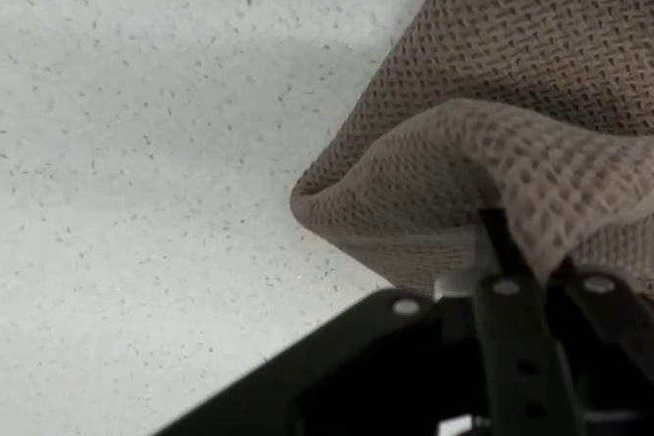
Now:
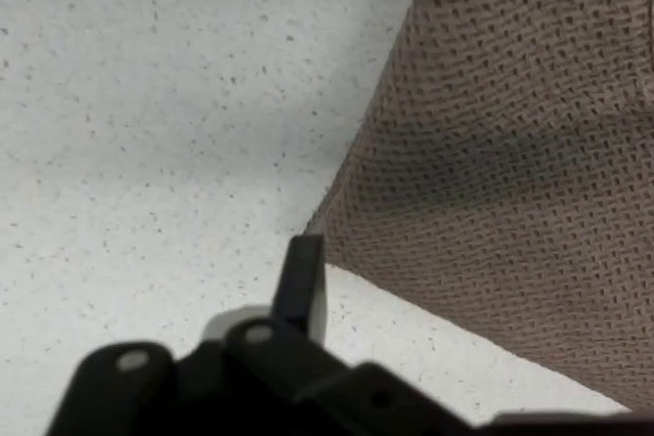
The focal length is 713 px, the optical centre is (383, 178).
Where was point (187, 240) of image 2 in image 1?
[177, 171]
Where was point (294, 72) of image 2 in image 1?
[313, 0]
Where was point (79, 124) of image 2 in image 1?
[85, 30]
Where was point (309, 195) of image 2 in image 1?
[309, 135]
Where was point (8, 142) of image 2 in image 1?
[9, 41]
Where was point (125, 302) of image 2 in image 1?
[105, 230]
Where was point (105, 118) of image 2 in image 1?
[112, 27]
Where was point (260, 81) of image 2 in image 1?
[276, 6]
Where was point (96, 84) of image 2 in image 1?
out of view
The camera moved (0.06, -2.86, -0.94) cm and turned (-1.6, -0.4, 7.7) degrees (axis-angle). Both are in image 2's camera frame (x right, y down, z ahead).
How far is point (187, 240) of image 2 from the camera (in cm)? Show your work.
Match in image 1: (177, 171)
Lens distortion: small
Without the rotation = (177, 171) rotated by (1.6, 0.4, -7.7) degrees = (182, 178)
Shift in y = 178 - 240 = -62 px
Pixels from centre = 178 - 178 = 0 px
Depth = (focal length * move down - pixels from centre * move ahead) / shift = (713 * (-2.86) - 0 * (-0.94)) / (-62) = (-2039.18 - 0) / (-62) = -2039.18 / (-62) = 32.9 cm
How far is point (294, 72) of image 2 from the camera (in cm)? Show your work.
Match in image 1: (313, 0)
Lens distortion: small
Without the rotation = (313, 0) rotated by (1.6, 0.4, -7.7) degrees = (293, -10)
Shift in y = -10 - 72 = -82 px
Pixels from centre = -10 - 178 = -188 px
Depth = (focal length * move down - pixels from centre * move ahead) / shift = (713 * (-2.86) - (-188) * (-0.94)) / (-82) = (-2039.18 - 176.72) / (-82) = -2215.9 / (-82) = 27.0 cm
